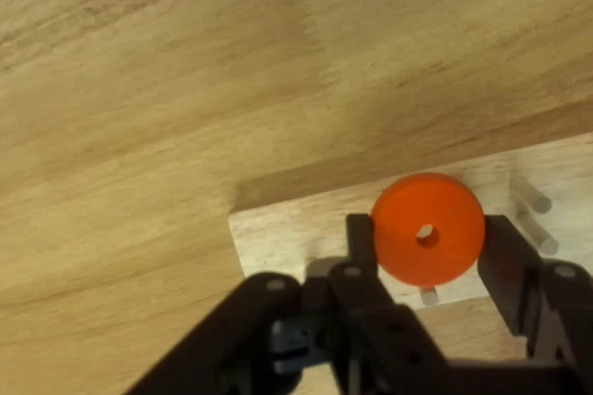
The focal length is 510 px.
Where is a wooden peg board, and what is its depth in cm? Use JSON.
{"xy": [289, 231], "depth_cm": 19.6}
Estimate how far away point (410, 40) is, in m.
0.186
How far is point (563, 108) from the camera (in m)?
0.190
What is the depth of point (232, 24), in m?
0.188
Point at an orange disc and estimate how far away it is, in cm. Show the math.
Location: (429, 219)
Edges: (423, 174), (434, 286)
Apparent size = sqrt((434 - 423)^2 + (286 - 174)^2) = 113 px
Real size: about 3.7 cm
Distance from the camera = focal length * real size / apparent size = 510 * 3.7 / 113 = 16.7 cm
